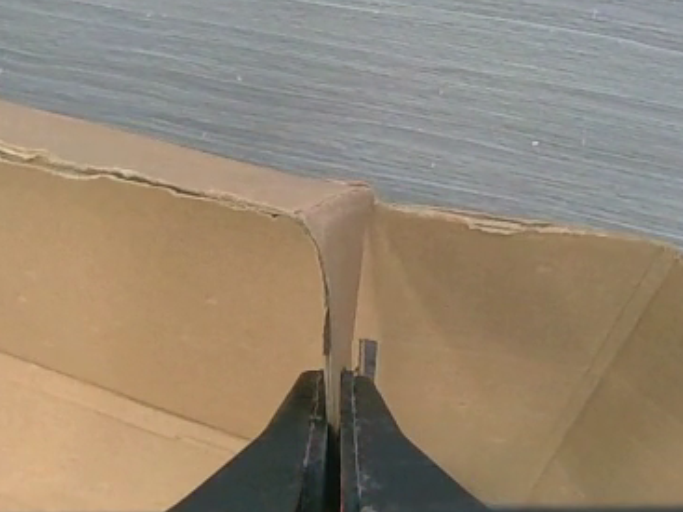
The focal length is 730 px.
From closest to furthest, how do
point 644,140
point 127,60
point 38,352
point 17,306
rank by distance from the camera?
point 17,306, point 38,352, point 644,140, point 127,60

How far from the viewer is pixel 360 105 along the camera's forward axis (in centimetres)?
37.3

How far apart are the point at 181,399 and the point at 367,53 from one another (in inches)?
7.84

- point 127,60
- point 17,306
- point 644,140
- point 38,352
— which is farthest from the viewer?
point 127,60

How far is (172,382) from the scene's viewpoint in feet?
0.984

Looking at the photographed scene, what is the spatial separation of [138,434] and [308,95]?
18.6cm

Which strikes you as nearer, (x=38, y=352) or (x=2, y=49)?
(x=38, y=352)

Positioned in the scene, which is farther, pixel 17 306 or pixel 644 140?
pixel 644 140

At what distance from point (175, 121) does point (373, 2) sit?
122 mm

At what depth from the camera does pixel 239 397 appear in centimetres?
28.7

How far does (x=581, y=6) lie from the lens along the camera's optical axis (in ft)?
1.245

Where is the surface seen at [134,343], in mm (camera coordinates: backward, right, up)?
(-282, -80, -34)

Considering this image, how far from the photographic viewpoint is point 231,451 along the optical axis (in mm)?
316

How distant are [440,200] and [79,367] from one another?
7.21 inches

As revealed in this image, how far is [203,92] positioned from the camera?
1.267 feet

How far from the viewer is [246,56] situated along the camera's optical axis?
15.40 inches

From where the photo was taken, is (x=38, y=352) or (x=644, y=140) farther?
(x=644, y=140)

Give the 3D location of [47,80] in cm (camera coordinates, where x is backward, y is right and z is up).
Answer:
(-40.0, -15.9, 9.4)

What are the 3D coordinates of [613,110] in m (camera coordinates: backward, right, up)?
(-0.357, 0.132, 0.070)

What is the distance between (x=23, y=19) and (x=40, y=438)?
9.34 inches

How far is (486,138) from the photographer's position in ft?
1.179

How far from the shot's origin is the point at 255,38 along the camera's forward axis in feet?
1.294
